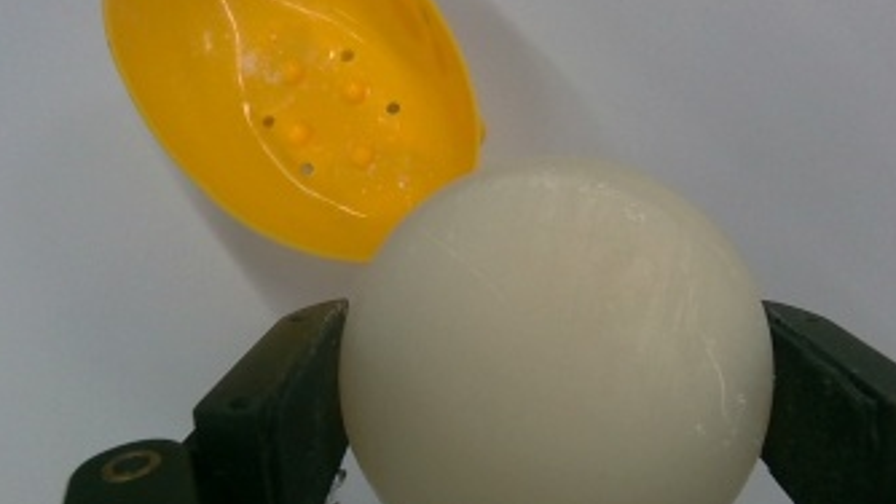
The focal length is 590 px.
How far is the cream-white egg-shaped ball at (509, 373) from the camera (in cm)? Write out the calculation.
True size: about 6.3 cm
Edge pixels: (342, 373), (771, 373)
Size in the image = 771 - 342 = 429 px
Depth = focal length * true size / size in the image = 590 * 6.3 / 429 = 8.7 cm
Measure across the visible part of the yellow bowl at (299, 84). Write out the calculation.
True size: about 8.7 cm
Edge pixels: (148, 123), (478, 123)
Size in the image = 478 - 148 = 330 px
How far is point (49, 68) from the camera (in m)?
0.22
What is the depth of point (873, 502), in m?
0.07
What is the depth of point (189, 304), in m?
0.19
